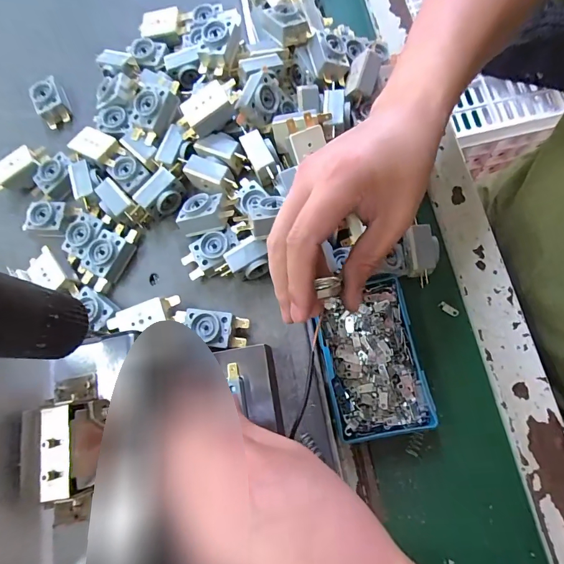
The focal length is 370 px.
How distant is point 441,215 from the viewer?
327 millimetres

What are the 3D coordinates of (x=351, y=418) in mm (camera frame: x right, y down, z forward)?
(52, 102, 281)

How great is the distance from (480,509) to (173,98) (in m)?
0.402

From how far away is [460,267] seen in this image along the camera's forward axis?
0.311 m

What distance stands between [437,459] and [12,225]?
42.2 centimetres

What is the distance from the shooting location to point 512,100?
0.577 m

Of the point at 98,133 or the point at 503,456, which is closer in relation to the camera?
the point at 503,456

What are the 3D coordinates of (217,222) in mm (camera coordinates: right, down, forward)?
(-51, -47, 296)

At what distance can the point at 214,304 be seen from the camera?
30.5cm

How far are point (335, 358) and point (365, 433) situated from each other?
58 mm

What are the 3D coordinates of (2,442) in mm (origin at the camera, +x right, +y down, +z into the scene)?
(-146, 83, 194)

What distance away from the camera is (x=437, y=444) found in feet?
0.933

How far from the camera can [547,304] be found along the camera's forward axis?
302 mm

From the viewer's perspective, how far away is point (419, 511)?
0.895ft

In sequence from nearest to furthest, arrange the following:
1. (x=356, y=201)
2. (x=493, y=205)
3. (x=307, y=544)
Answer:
(x=307, y=544) < (x=356, y=201) < (x=493, y=205)

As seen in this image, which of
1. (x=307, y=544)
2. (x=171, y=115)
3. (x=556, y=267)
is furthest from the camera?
(x=171, y=115)

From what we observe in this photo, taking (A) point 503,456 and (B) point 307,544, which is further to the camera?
(A) point 503,456

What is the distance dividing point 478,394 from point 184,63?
0.378 m

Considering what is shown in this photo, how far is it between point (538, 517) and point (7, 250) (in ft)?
1.578

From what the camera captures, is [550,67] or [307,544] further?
[550,67]

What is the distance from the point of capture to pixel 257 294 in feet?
0.986

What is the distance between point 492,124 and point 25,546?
70.9 cm

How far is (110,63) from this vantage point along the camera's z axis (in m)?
0.345
